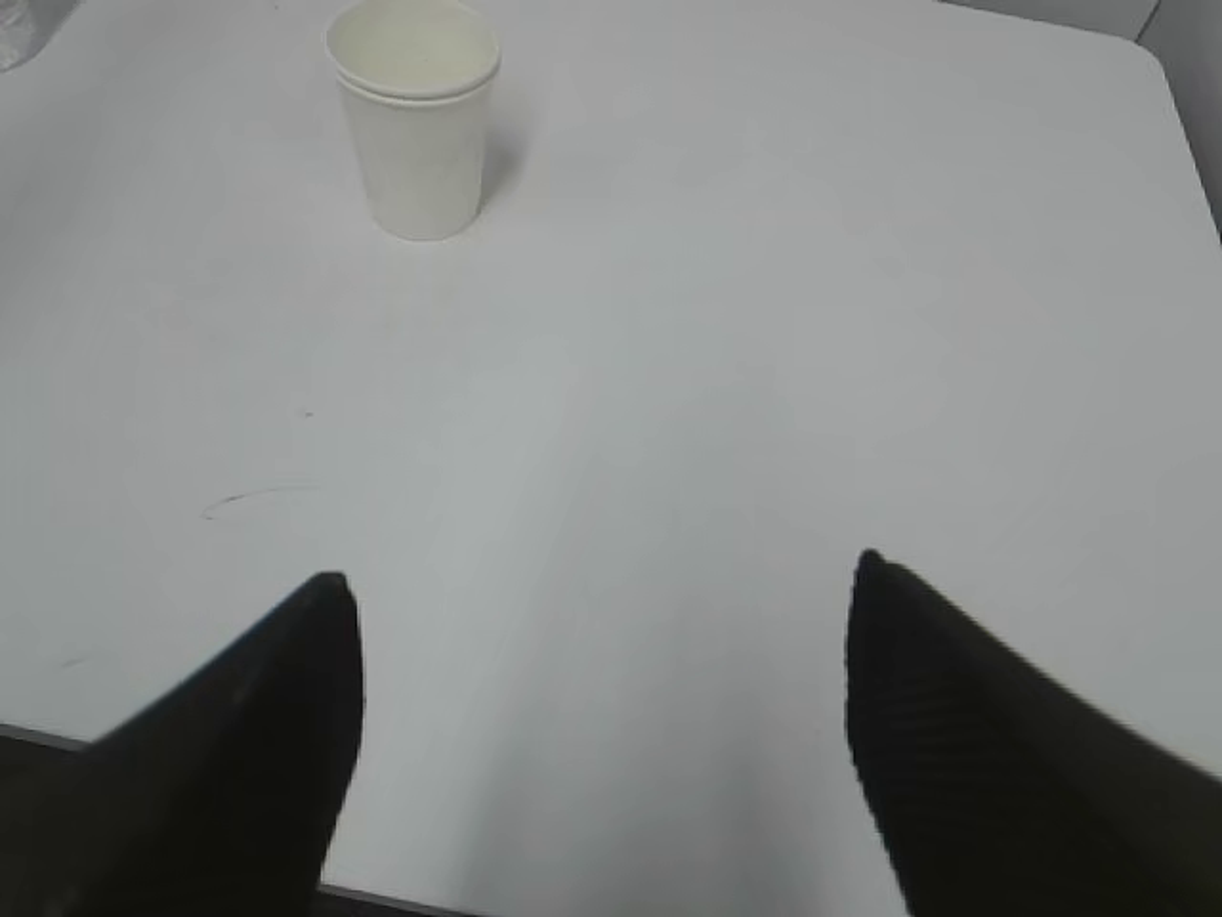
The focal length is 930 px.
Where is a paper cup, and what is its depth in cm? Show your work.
Position in the image: (417, 62)
Endpoints: (351, 133), (488, 96)
Apparent span = √((488 − 351)² + (133 − 96)²) = 142 px
True span ≈ 6.1 cm
Depth = focal length × true span / apparent span = 930 × 6.1 / 142 = 40.0 cm
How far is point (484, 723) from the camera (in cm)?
32.7
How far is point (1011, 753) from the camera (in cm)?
7.8
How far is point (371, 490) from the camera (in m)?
0.375
